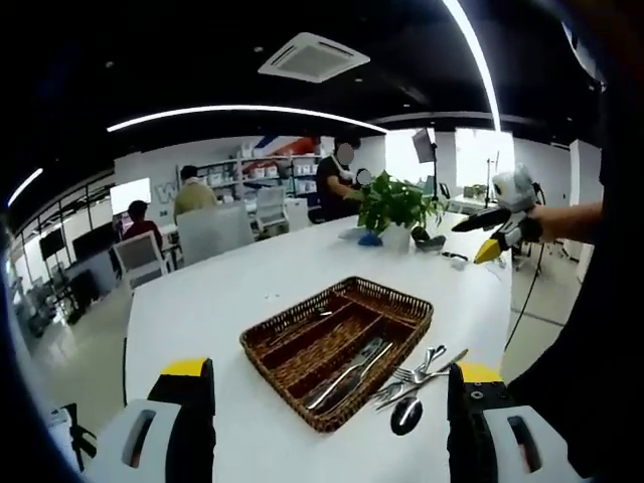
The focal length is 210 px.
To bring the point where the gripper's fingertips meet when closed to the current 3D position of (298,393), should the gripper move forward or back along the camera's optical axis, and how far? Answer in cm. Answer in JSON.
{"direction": "forward", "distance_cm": 16.5}

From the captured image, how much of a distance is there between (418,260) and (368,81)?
3.480 meters

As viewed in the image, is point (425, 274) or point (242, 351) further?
point (425, 274)

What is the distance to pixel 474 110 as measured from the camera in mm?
2960

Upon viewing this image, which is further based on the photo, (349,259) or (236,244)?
(236,244)

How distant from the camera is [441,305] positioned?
0.508 meters

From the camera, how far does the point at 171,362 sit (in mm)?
331

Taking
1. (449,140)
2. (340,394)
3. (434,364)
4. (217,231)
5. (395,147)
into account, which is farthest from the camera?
(395,147)

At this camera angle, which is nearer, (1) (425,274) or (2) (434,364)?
(2) (434,364)

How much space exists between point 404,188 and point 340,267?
1.325ft

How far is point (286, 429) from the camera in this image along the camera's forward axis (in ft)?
0.787

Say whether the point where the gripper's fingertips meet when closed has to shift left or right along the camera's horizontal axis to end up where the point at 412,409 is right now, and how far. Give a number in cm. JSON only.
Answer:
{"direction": "right", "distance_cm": 12.8}

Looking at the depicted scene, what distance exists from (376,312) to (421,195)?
0.540m

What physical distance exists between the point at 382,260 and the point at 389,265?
0.182 feet

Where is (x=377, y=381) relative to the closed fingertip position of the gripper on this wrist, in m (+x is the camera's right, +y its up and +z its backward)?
(0.073, -0.142, -0.167)

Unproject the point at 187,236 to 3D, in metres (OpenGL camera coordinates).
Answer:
(-0.837, 0.134, -1.005)

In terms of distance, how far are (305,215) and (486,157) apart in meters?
4.478

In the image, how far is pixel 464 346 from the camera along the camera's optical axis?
0.362 metres

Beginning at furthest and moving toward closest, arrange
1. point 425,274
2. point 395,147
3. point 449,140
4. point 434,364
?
point 395,147 > point 449,140 > point 425,274 > point 434,364

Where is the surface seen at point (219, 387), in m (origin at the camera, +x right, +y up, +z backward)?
(-0.211, -0.237, -0.300)

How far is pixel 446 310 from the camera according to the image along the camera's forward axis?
0.486 m

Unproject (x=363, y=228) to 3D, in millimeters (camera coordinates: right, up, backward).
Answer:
(169, 173, -1162)

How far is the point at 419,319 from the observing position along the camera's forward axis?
45.5 cm

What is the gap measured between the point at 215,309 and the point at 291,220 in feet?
8.554

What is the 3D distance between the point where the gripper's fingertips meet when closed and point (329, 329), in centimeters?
33.6

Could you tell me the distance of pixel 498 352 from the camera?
319mm

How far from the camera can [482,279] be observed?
608 mm
